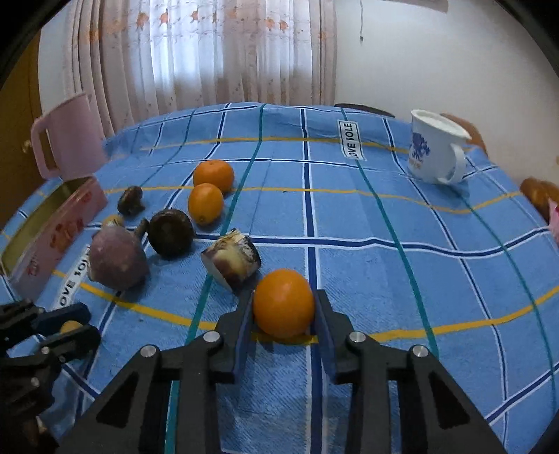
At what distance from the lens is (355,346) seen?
72 mm

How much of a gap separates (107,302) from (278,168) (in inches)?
9.65

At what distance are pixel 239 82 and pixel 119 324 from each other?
148.0cm

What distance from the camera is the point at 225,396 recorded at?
0.090 m

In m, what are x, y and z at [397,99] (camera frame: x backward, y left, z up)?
(-1.654, -1.220, 1.495)

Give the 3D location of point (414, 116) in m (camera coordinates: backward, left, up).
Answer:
(-0.226, -0.191, 0.179)

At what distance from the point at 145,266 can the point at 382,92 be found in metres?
2.533

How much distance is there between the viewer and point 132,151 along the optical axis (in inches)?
14.77

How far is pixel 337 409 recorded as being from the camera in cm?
8.3

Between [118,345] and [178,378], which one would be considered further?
[118,345]

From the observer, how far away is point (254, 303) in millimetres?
112

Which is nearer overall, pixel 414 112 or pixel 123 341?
pixel 123 341

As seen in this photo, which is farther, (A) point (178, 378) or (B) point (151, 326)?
(B) point (151, 326)

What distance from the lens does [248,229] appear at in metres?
0.185

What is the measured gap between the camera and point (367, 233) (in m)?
0.175

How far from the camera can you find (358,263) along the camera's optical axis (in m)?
0.153

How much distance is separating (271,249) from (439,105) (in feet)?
8.021

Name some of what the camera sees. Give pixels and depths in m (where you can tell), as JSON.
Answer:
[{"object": "pink jug", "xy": [68, 143]}, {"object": "white mug", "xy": [433, 151], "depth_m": 0.227}]
